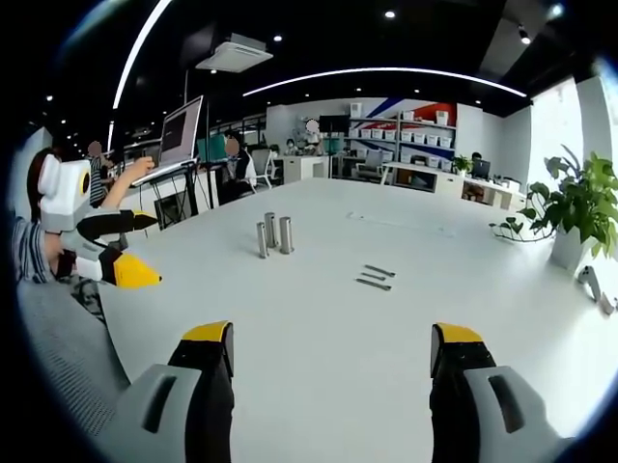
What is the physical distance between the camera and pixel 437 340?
109 millimetres

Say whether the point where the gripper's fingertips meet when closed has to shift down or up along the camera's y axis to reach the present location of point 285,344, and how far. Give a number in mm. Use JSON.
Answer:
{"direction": "down", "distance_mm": 52}

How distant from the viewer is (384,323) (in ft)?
0.723

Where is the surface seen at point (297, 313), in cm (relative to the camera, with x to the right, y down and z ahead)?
(-2.8, 9.4, 23.6)

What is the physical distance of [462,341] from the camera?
0.316 ft

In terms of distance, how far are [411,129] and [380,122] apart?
2.903 ft

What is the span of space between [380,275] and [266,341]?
7.88 inches

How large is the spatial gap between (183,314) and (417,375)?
0.285 meters

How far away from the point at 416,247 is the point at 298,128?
20.368ft

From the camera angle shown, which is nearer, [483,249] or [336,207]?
[483,249]

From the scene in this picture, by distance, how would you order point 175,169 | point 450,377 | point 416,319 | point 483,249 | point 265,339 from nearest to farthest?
point 450,377 < point 265,339 < point 416,319 < point 483,249 < point 175,169

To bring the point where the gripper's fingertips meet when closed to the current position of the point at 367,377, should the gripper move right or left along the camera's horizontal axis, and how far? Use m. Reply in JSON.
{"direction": "right", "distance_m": 0.039}

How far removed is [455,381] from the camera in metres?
0.067

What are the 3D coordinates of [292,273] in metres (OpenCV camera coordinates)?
(-0.046, 0.057, 0.316)

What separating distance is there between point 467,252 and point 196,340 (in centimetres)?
49.4

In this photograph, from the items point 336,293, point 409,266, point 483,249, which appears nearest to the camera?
point 336,293

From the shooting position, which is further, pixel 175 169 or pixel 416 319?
pixel 175 169

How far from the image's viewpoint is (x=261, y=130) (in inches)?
223.59

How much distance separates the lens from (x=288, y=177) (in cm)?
366.3

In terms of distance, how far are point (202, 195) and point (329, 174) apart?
2809 millimetres

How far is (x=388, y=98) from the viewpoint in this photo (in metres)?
4.508

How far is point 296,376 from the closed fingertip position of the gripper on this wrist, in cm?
8.1

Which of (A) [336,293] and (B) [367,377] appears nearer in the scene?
(B) [367,377]

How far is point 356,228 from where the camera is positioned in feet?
1.611

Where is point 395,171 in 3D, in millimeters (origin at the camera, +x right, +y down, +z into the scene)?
(1784, -1586, 4550)

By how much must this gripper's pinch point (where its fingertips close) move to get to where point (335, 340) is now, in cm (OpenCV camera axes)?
(1.1, 5.0, 7.4)

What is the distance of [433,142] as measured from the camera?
4129 mm
